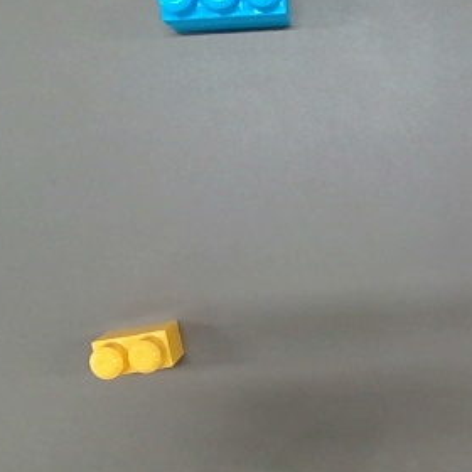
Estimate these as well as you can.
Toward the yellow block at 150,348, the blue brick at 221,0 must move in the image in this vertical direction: down.
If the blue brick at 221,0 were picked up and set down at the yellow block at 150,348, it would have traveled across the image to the left.
